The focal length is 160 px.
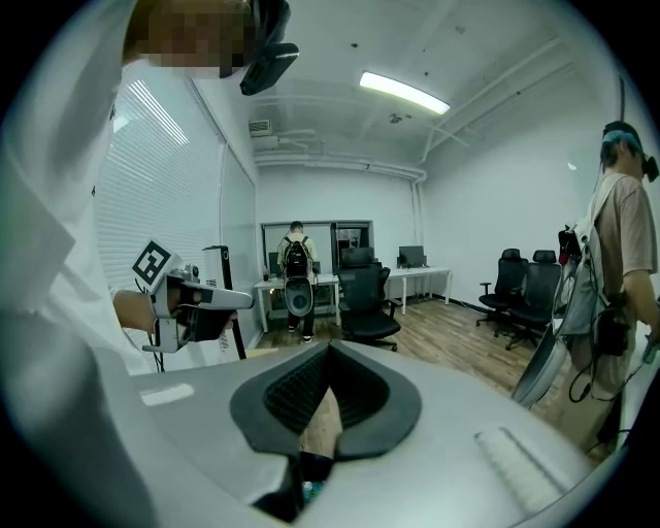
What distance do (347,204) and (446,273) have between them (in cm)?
265.9

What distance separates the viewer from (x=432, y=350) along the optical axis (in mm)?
1538

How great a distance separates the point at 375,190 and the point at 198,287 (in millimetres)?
3663

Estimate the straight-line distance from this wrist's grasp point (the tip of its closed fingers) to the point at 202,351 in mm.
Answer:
1281

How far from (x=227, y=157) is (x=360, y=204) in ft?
8.30

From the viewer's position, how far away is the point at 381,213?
10.609 ft

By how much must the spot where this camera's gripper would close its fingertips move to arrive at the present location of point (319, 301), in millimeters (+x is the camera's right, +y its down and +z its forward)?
(-174, 721, 3200)

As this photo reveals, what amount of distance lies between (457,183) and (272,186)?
3697 millimetres

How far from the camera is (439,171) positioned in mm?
2761

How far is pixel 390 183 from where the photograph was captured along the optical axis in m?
3.25

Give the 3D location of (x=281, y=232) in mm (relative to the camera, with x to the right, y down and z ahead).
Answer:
(-924, -654, 3012)

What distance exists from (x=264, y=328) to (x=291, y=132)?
3388 mm

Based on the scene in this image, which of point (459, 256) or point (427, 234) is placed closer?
point (459, 256)

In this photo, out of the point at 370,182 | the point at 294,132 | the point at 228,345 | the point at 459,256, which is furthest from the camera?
the point at 370,182

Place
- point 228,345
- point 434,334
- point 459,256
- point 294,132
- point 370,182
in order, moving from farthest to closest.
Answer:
point 370,182 → point 459,256 → point 294,132 → point 434,334 → point 228,345

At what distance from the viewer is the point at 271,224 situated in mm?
2894

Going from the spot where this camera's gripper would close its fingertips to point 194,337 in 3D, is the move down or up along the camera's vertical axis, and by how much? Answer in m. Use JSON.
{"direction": "down", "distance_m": 0.062}

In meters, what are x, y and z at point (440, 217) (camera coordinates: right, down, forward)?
(2.520, -1.079, 2.980)

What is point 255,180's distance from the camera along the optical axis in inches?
97.47

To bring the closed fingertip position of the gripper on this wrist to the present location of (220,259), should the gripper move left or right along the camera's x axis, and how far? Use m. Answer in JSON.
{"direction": "left", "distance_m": 0.606}

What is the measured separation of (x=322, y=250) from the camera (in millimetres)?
3149

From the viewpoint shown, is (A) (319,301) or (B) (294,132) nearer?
(B) (294,132)

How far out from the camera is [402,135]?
259.1cm

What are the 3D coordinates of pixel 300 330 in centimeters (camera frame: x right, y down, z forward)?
(-42.8, 103.3, 237.2)

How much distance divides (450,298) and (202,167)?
447.3 cm

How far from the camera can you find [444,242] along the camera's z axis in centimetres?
296.7

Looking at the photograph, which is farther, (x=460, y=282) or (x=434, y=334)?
(x=460, y=282)
